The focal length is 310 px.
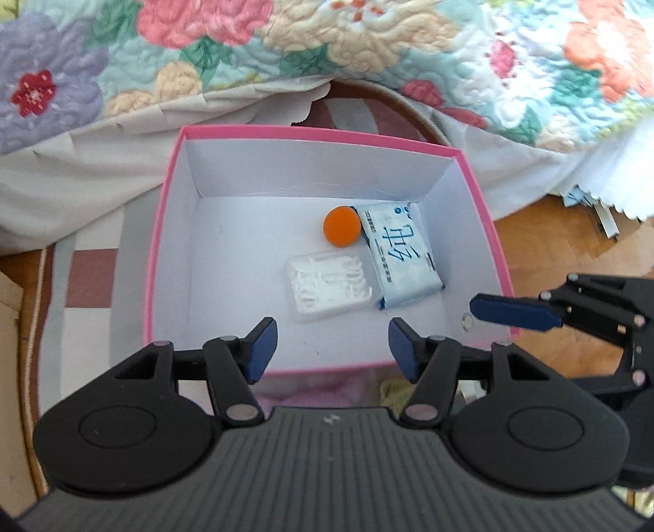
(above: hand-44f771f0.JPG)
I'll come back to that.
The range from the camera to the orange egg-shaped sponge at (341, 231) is 31.2 cm.
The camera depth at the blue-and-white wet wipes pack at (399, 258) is 32.1 cm.
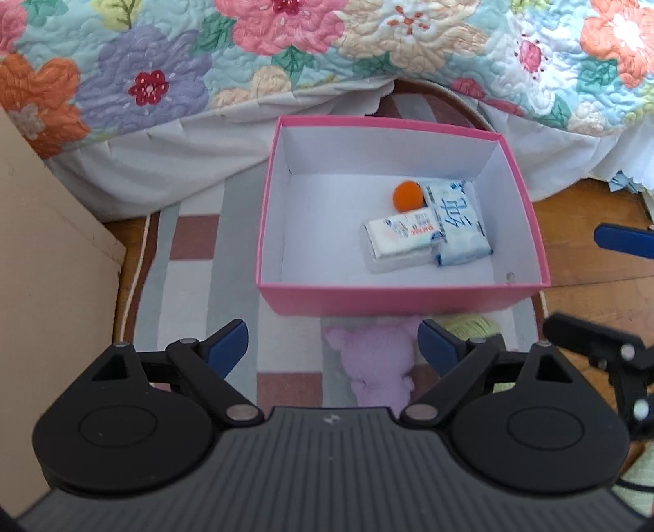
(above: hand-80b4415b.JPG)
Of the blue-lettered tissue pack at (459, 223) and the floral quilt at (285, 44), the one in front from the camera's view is the floral quilt.
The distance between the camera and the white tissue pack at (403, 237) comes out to 32.2 cm.
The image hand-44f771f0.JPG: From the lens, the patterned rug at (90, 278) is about 25.6 cm away.
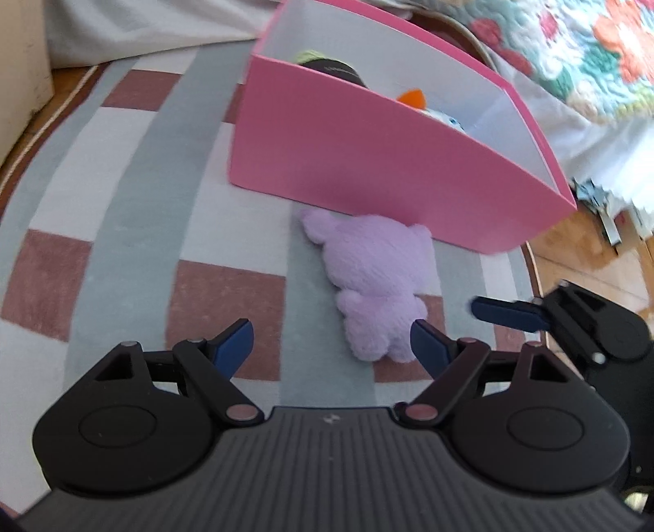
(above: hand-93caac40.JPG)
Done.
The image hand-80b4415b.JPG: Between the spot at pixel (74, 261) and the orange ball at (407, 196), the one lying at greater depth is the orange ball at (407, 196).
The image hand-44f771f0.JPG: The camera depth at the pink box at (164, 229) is 20.0 cm.
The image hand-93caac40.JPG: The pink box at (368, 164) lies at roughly 19.1 cm from the camera.
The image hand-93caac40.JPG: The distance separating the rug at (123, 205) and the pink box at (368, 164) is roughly 17.1 cm.
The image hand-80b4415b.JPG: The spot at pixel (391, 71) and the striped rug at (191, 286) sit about 36.2 cm from each other.
